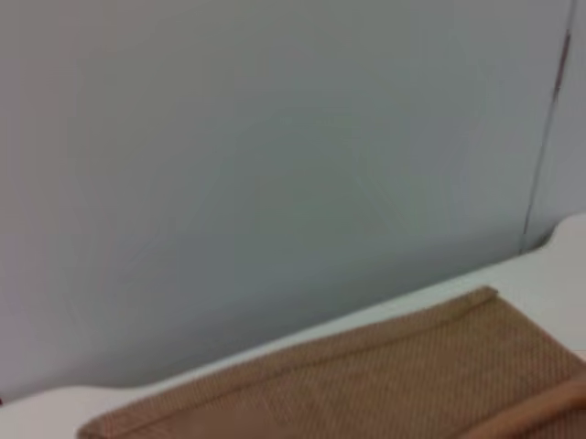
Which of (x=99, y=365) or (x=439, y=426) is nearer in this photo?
(x=439, y=426)

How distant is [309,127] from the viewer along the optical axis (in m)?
0.333

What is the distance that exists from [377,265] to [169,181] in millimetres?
171

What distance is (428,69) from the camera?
1.153ft

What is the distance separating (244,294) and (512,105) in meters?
0.227

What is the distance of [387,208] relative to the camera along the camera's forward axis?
1.269ft

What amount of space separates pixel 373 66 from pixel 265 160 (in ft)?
0.277

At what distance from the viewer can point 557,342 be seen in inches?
12.77

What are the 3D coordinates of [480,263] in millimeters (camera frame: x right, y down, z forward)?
(155, 34, 451)

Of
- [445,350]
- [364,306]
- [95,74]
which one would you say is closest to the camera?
[95,74]

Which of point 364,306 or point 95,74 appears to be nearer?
point 95,74

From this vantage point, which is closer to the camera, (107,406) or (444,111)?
(107,406)

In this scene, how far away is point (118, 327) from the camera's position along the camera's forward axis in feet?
1.126

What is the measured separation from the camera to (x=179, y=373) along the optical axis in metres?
0.381

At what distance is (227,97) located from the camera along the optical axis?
30.4 cm

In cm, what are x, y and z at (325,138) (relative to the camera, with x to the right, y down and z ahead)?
(2.4, -5.1, 34.1)

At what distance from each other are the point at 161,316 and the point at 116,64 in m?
0.157

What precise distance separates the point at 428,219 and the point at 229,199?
157 mm

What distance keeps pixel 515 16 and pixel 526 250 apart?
196 millimetres

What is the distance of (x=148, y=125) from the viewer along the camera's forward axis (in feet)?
0.966

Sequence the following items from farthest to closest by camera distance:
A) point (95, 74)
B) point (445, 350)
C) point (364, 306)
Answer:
point (364, 306)
point (445, 350)
point (95, 74)

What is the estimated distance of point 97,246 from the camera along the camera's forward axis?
1.026ft

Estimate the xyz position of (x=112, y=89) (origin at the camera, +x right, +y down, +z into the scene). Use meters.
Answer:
(-0.087, -0.066, 0.279)
